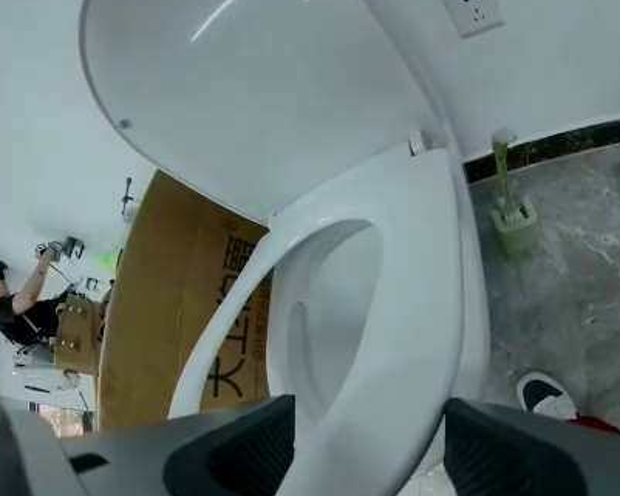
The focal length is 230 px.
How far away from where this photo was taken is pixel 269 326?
15.08 inches

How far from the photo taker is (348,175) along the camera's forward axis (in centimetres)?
31.4

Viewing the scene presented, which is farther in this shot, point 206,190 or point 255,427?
point 206,190

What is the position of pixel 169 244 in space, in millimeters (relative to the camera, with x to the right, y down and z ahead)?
(-270, -11, 435)

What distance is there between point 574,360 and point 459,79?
631 millimetres

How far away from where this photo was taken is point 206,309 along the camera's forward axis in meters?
0.446

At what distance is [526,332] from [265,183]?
0.607 m

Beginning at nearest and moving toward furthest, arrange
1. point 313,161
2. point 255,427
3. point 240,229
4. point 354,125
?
point 255,427
point 354,125
point 313,161
point 240,229

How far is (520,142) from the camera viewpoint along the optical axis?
1.393ft

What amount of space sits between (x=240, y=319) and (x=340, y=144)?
1.266 feet

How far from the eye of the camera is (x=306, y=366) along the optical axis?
0.369 metres

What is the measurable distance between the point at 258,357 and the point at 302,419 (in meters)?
0.215

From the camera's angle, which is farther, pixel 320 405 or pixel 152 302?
pixel 152 302

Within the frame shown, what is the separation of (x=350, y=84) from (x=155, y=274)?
0.422 m

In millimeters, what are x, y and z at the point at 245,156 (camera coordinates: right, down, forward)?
(-93, -129, 331)

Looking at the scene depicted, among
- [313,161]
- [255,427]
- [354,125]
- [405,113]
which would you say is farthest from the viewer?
[313,161]

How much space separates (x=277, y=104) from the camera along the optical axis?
25.5cm

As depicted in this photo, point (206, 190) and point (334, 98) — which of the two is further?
point (206, 190)

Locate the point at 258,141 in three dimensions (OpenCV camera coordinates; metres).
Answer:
(-0.069, -0.140, 0.305)

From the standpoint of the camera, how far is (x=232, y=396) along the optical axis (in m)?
0.416

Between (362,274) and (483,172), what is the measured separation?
1.576 feet

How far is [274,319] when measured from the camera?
386 millimetres

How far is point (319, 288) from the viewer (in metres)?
0.442
